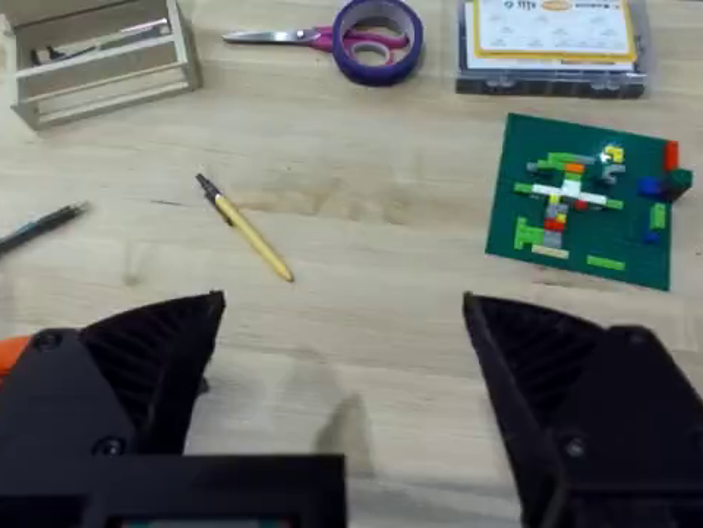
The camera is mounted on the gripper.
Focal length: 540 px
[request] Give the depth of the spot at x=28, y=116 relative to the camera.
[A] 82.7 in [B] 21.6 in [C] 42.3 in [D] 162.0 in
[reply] [B] 21.6 in
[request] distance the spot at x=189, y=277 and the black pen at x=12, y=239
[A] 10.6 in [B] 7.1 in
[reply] [B] 7.1 in
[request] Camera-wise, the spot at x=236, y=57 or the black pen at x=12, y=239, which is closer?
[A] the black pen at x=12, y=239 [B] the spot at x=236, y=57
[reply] [A] the black pen at x=12, y=239
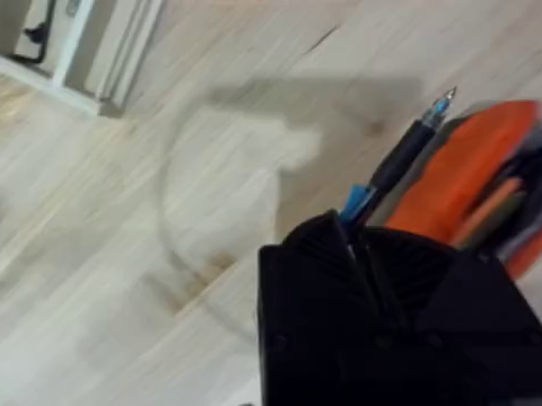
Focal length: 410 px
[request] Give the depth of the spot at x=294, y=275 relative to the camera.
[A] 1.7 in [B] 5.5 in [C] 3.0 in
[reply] [B] 5.5 in
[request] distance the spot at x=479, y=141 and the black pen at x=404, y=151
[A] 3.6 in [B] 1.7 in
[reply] [A] 3.6 in
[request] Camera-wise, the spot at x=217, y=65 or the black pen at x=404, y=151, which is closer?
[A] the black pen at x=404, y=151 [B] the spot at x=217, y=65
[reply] [A] the black pen at x=404, y=151
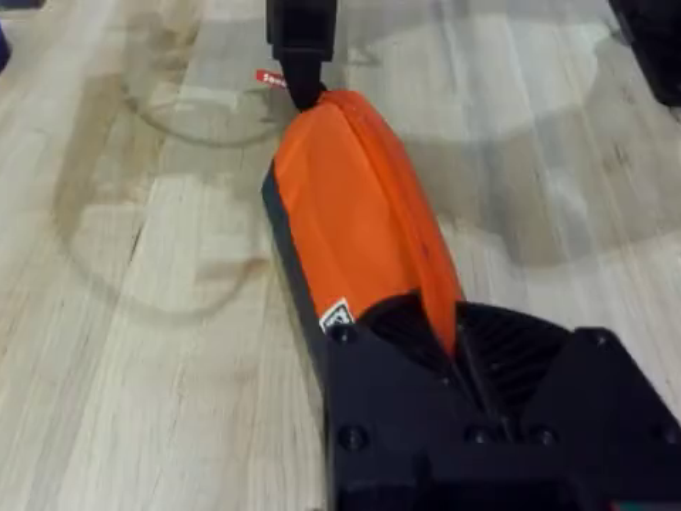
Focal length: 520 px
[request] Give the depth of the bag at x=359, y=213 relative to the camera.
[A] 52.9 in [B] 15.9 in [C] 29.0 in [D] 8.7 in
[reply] [D] 8.7 in
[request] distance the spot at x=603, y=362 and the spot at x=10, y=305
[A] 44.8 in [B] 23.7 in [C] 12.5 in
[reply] [C] 12.5 in
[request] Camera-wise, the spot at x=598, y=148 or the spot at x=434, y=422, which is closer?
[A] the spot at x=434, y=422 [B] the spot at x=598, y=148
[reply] [A] the spot at x=434, y=422
